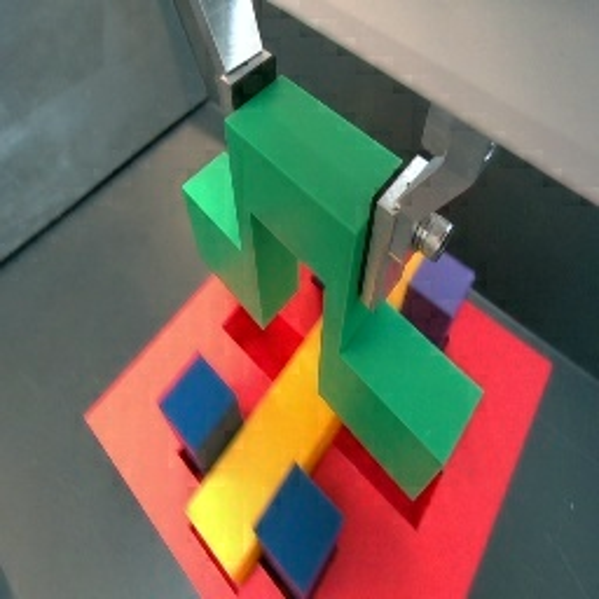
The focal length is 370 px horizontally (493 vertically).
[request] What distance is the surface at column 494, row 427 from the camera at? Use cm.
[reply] Roughly 23.4 cm.
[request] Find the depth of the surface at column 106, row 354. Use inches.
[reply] It's 12.9 in away.
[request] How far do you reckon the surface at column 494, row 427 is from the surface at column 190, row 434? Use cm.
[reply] Close to 18.9 cm.
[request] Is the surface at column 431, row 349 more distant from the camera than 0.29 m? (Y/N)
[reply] N
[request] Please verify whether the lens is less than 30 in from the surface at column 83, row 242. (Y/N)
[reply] Y
